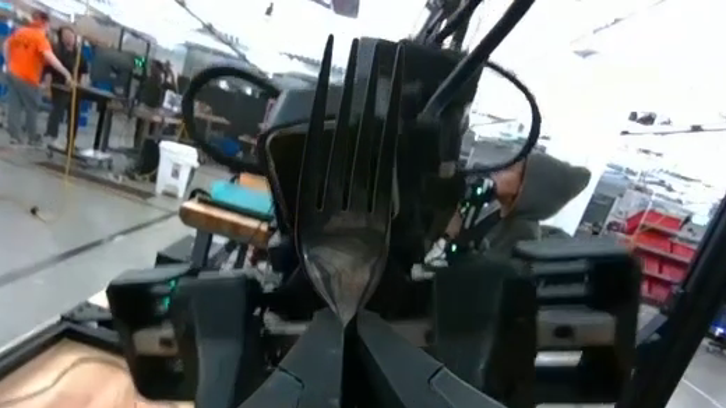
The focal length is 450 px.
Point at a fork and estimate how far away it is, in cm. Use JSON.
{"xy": [346, 183], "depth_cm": 11.5}
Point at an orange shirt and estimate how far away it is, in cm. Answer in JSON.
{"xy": [27, 42], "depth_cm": 441.4}
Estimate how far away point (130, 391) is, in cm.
54.4
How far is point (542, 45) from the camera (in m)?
4.353
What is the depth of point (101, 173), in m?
5.238
